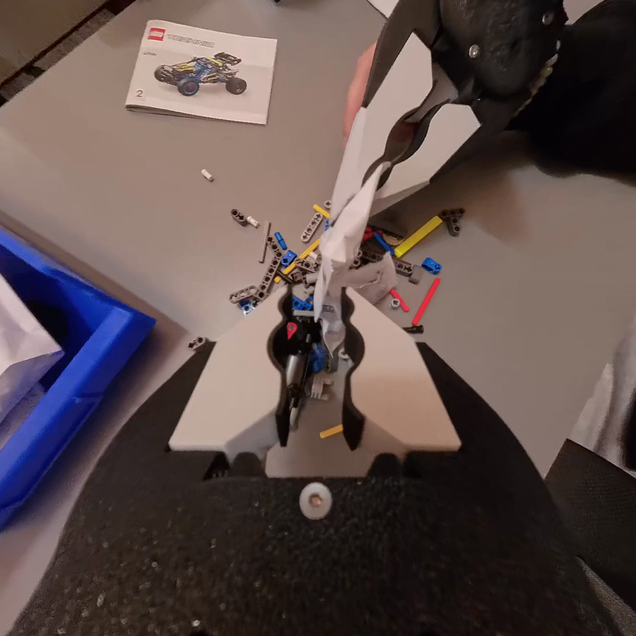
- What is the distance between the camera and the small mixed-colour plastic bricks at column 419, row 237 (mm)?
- The small mixed-colour plastic bricks at column 419, row 237 sits about 236 mm away.
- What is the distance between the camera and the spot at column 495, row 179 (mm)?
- The spot at column 495, row 179 sits about 257 mm away.
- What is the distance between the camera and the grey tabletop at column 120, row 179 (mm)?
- The grey tabletop at column 120, row 179 sits about 244 mm away.
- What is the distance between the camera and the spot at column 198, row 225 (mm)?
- The spot at column 198, row 225 sits about 239 mm away.
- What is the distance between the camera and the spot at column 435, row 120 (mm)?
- The spot at column 435, row 120 sits about 156 mm away.
